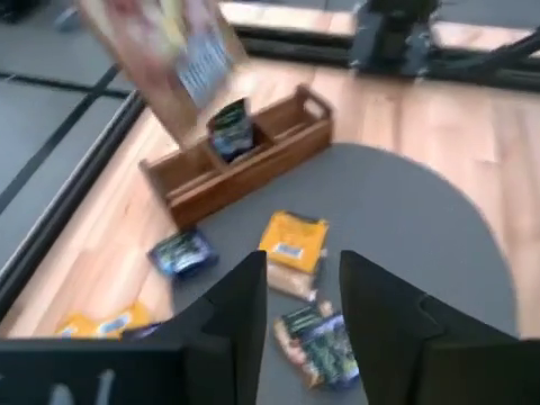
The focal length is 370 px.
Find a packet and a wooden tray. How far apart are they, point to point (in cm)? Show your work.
Packet: at (230, 124), depth ≈ 45.3 cm
Wooden tray: at (185, 169), depth ≈ 46.2 cm
Offset across the image ≈ 8.0 cm
Depth offset = 46.2 − 45.3 = 0.9 cm
Total distance = √(offset across the image² + depth offset²) = √(8.0² + 0.9²) = 8.1 cm
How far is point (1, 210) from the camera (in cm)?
152.3
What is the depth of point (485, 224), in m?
0.432
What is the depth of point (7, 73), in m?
2.095
